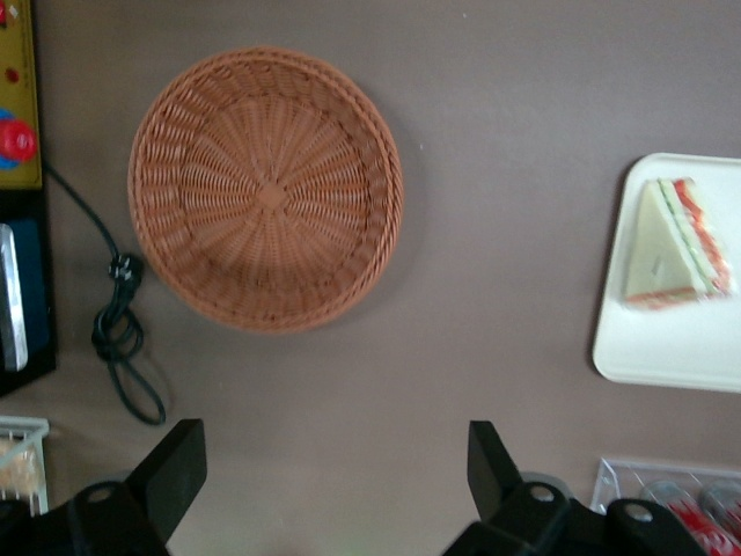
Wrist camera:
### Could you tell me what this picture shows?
Seen from above, a round wicker basket, a wedge-shaped sandwich on a white tray, a bundled dark cord and some partly visible containers sit on a grey surface, with black gripper fingers at the bottom edge.

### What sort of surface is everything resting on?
It is a plain, smooth, greyish surface.

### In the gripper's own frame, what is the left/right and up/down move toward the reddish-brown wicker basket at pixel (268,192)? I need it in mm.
Left by 105 mm; up by 96 mm

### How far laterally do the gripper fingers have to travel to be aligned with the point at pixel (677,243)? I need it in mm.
Right by 322 mm

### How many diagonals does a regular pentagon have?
A regular pentagon has five diagonals.

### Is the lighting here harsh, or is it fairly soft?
The lighting is fairly soft and a bit dim, with gentle shadows.

